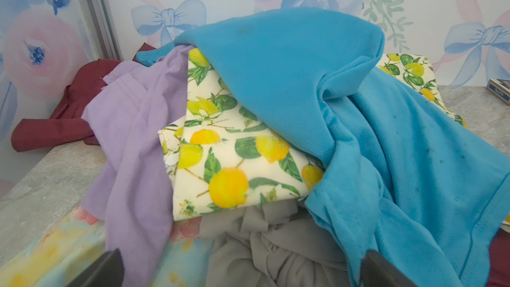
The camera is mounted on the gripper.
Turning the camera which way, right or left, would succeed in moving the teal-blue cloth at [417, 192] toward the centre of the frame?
right
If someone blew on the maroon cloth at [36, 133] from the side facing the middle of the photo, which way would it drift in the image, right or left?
left
